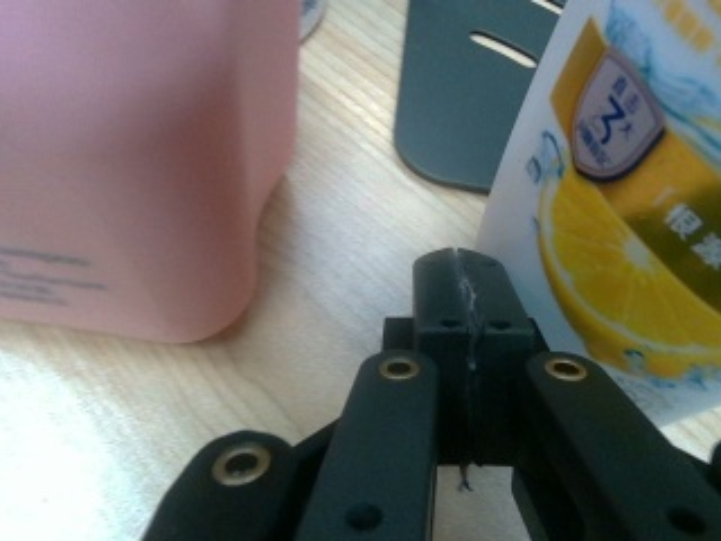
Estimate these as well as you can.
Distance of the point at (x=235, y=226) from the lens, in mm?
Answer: Approximately 75 mm.
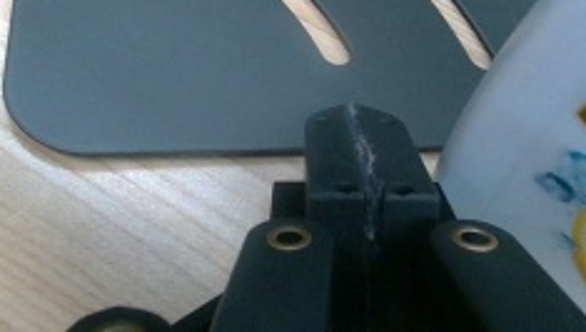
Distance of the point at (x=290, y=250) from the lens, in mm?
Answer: Approximately 70 mm.
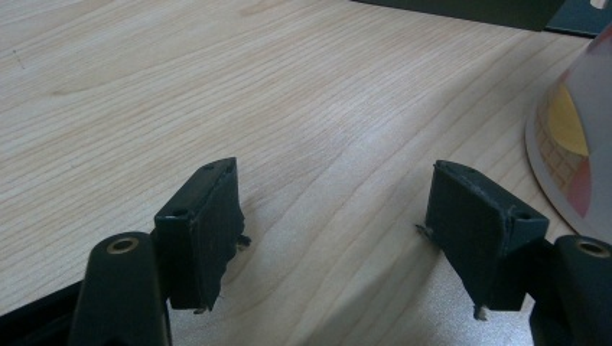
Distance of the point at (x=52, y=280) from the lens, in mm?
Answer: Approximately 94 mm.
